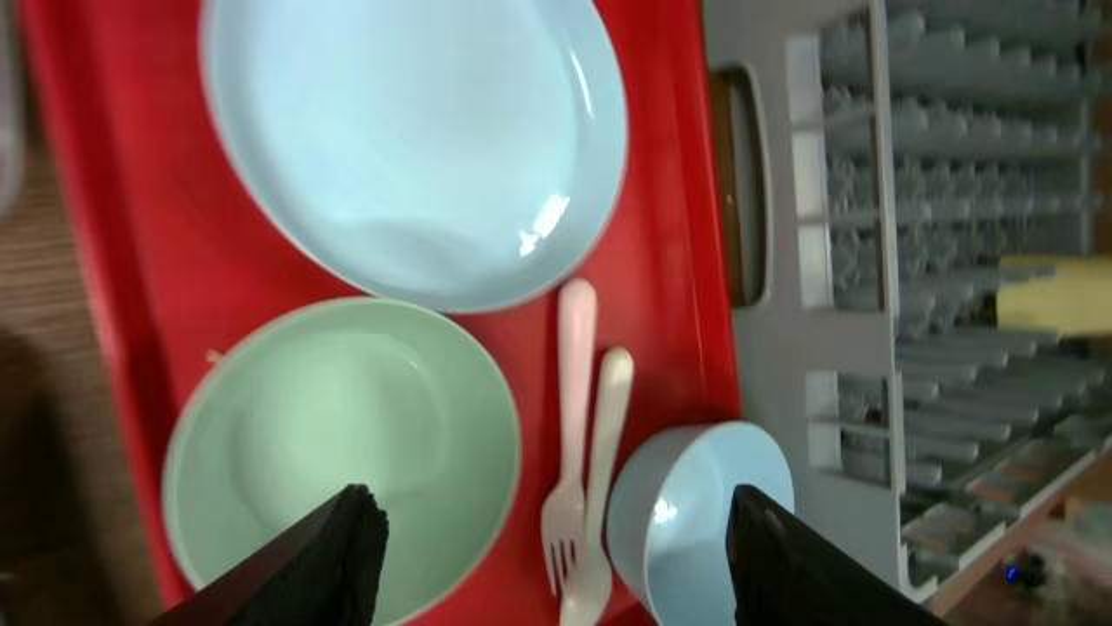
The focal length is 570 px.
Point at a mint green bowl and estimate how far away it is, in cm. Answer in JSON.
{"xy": [357, 397], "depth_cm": 23.6}
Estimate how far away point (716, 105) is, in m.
0.346
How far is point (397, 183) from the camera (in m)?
0.243
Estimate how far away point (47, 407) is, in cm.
18.7
